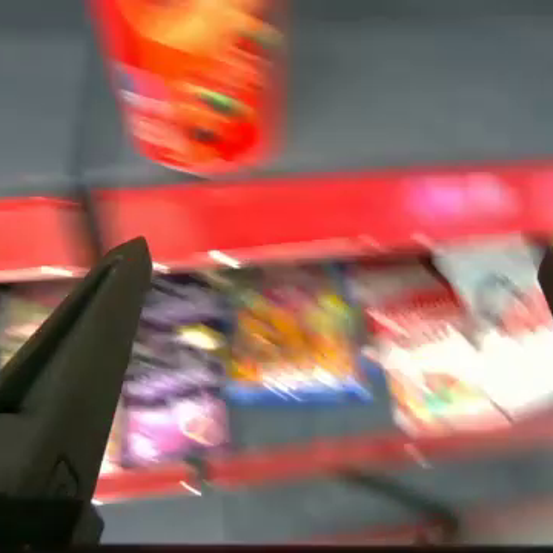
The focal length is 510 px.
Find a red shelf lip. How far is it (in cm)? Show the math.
Location: (337, 214)
Opposite edges: (449, 167), (455, 239)
Size in pixels = sqrt((455 - 449)**2 + (239 - 167)**2) = 72 px
True size ~ 3.7 cm
Depth = focal length * true size / size in pixels = 510 * 3.7 / 72 = 26.2 cm
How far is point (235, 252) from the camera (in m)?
0.250
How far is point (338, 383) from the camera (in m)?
0.593
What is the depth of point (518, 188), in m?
0.255
